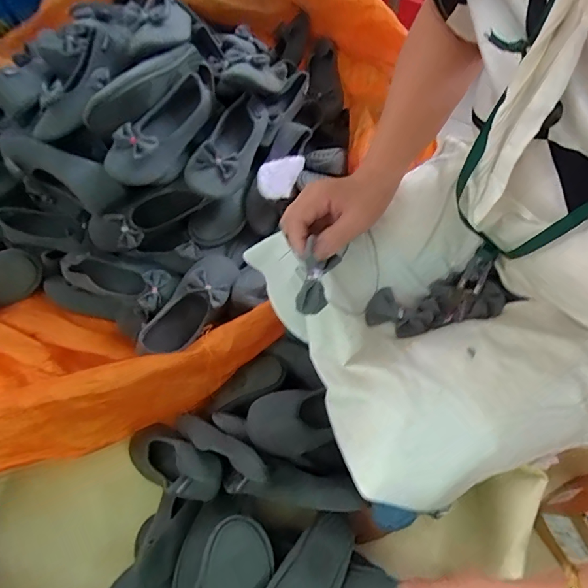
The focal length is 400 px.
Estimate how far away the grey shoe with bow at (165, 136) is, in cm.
67.4
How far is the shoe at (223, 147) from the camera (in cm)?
72.5
